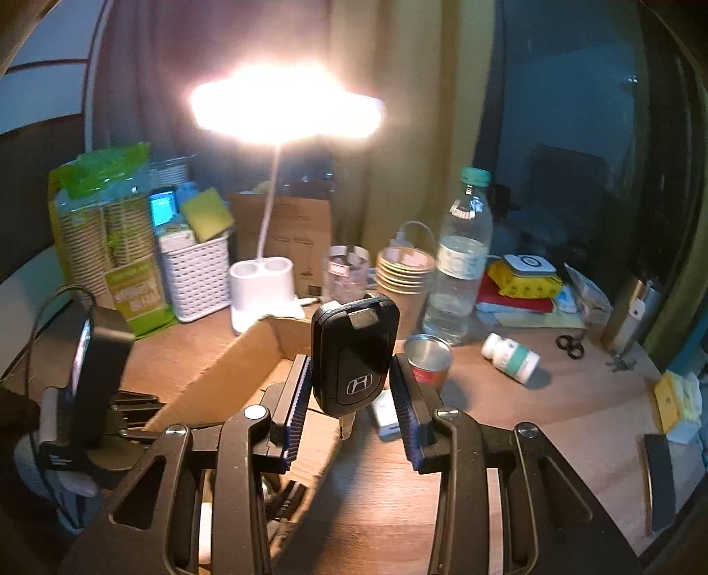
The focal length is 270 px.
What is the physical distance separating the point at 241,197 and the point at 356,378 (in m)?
0.335

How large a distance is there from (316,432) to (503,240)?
0.589m

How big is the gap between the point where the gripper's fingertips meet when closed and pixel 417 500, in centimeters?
16.6

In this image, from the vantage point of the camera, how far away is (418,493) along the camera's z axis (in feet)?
0.612

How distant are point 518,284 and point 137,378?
0.582 meters

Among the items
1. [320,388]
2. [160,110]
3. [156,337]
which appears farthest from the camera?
[160,110]

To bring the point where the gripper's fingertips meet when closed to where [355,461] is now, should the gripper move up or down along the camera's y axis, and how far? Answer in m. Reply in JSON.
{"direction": "down", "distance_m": 0.121}

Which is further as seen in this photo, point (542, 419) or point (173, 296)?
point (173, 296)

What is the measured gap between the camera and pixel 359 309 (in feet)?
0.330

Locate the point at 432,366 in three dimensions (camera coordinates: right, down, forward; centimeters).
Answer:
(7.9, 7.4, 25.0)

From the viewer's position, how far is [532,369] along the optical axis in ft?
0.892

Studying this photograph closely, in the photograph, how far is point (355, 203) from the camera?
0.478 metres

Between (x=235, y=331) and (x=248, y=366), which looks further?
(x=235, y=331)

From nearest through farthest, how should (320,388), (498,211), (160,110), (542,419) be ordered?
(320,388)
(542,419)
(160,110)
(498,211)

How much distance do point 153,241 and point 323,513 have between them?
1.209 ft

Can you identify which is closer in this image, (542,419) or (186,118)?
(542,419)

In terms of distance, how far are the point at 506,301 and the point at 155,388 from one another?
537 millimetres

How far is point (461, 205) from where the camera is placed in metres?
0.283

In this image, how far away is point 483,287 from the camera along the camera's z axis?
437 mm

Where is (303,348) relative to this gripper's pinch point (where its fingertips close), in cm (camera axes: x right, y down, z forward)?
(-5.4, 3.1, 17.4)

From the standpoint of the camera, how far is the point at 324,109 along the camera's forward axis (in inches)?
7.29

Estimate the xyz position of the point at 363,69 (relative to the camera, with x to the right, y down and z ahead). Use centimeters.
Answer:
(2.1, -35.0, 32.9)

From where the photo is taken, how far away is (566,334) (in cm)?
37.4

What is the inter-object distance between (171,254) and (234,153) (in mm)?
248

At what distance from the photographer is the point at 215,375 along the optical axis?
221 millimetres

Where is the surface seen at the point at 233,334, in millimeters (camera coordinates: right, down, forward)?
(-162, 62, 351)

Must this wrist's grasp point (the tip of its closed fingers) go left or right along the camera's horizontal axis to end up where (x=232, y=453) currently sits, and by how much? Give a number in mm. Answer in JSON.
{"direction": "left", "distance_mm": 32}
